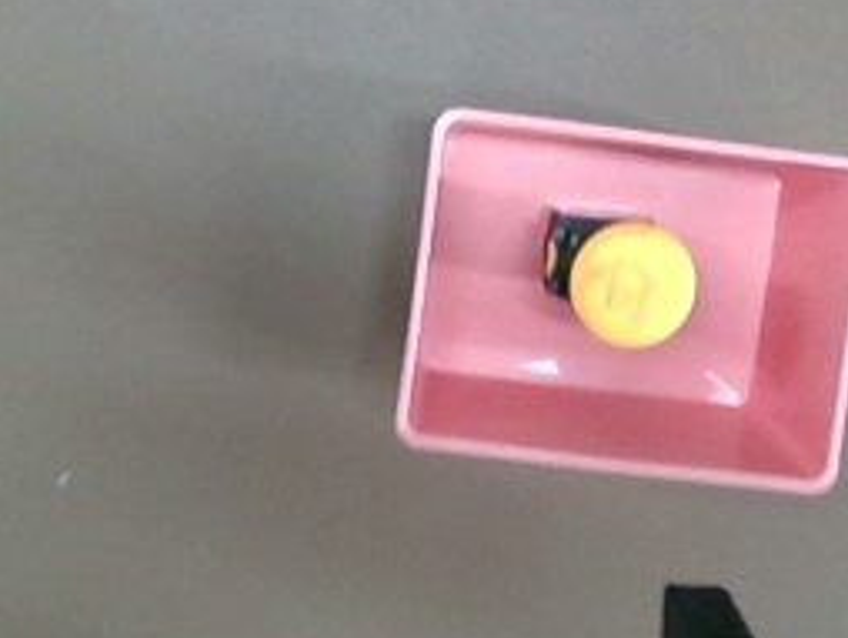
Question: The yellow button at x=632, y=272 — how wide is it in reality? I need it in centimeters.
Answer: To grasp the yellow button at x=632, y=272, the gripper must open about 3.8cm.

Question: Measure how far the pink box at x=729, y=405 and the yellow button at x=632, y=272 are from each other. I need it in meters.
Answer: The pink box at x=729, y=405 and the yellow button at x=632, y=272 are 0.116m apart.

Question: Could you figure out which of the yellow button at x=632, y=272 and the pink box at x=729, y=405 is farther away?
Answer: Of the two, the yellow button at x=632, y=272 and the pink box at x=729, y=405, the farther is the pink box.

